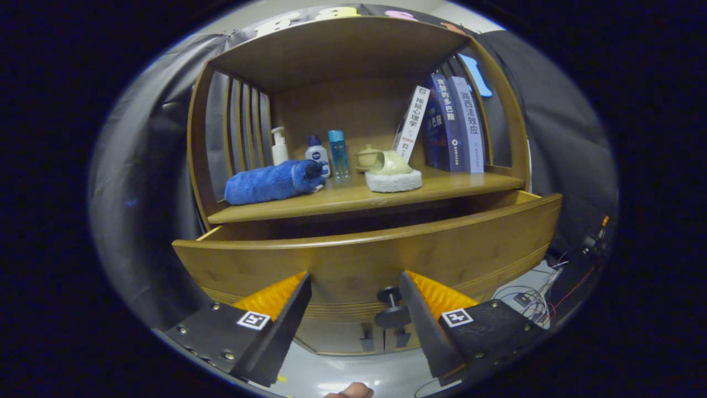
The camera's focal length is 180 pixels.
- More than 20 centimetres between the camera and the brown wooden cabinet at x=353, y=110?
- yes
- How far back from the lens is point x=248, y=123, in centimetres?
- 34.7 centimetres
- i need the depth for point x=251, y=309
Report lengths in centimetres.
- 7.5 centimetres
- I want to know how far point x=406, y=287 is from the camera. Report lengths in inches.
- 5.0 inches
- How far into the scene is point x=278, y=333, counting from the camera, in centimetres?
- 6.1 centimetres
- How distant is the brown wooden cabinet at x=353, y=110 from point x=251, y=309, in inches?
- 23.1 inches
